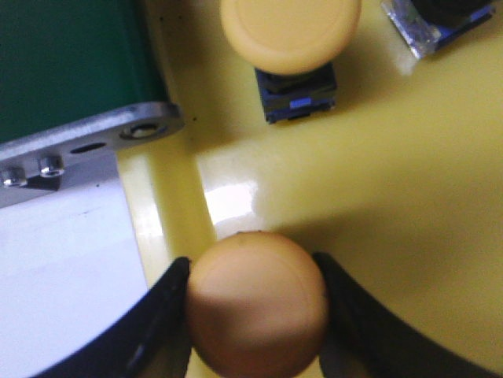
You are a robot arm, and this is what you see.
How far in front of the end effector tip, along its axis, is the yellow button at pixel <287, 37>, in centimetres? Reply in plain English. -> Only counting the approach direction, the yellow button at pixel <287, 37> is forward of the fingertip plane by 1.5 cm.
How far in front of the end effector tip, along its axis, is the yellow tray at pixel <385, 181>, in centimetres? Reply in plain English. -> Only counting the approach direction, the yellow tray at pixel <385, 181> is forward of the fingertip plane by 6.5 cm.
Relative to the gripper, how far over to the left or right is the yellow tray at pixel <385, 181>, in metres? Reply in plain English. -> The left/right gap between the gripper fingers and the yellow tray at pixel <385, 181> measures 0.057 m right.
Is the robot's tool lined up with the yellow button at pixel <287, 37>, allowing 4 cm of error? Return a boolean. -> false
